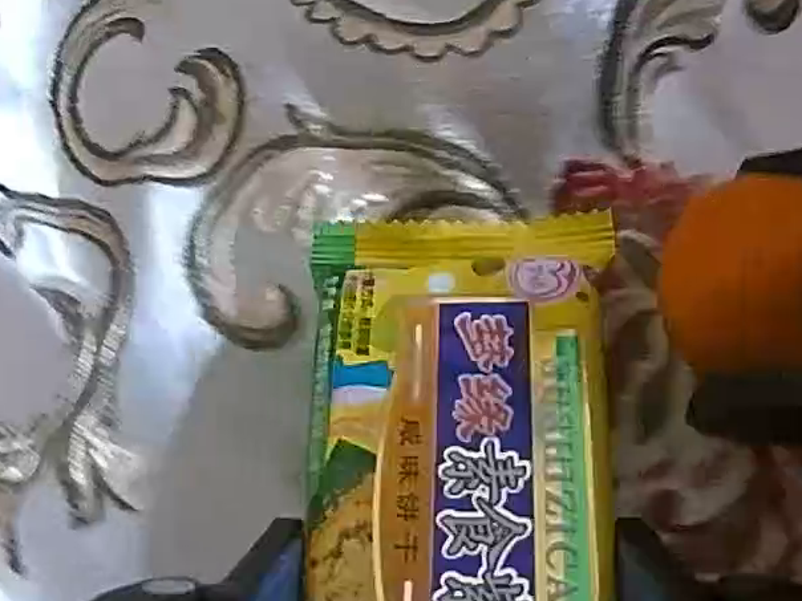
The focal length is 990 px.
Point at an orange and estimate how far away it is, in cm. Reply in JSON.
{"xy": [764, 279], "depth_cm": 14.8}
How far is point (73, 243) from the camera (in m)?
0.19
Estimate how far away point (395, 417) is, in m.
0.16
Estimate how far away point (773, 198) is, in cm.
15.2
